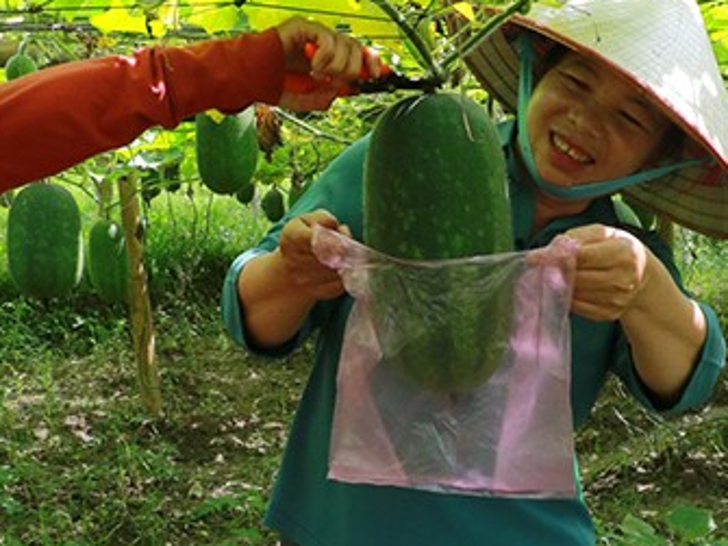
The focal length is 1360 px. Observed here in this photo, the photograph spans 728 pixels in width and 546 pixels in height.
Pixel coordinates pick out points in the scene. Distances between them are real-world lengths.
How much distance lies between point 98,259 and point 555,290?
4.55 metres

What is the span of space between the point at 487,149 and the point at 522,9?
176 mm

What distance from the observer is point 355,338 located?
1535mm

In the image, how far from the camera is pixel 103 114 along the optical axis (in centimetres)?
132

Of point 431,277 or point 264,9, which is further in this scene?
point 264,9

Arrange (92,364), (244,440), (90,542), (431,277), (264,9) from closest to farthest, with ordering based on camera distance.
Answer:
(431,277) → (264,9) → (90,542) → (244,440) → (92,364)

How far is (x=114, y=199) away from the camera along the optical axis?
22.8 feet

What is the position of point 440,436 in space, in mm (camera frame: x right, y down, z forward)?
(85, 182, 1512)

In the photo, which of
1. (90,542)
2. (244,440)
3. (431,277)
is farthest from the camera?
(244,440)

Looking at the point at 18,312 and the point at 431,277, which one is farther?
the point at 18,312

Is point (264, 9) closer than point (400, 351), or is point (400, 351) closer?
point (400, 351)

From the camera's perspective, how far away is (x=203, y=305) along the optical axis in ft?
30.2

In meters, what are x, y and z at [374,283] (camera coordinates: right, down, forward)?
(0.01, 0.01, 1.49)

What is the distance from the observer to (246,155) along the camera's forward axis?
13.3 ft

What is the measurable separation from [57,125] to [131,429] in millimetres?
5450

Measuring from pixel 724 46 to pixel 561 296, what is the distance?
2101mm

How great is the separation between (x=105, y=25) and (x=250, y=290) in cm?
110

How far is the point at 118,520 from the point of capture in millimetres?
5402

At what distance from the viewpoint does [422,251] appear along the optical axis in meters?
1.46

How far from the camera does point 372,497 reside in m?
1.68

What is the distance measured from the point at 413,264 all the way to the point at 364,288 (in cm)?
7

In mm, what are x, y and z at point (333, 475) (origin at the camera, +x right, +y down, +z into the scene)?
(-35, 231, 1549)

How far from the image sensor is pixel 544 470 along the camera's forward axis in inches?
60.2
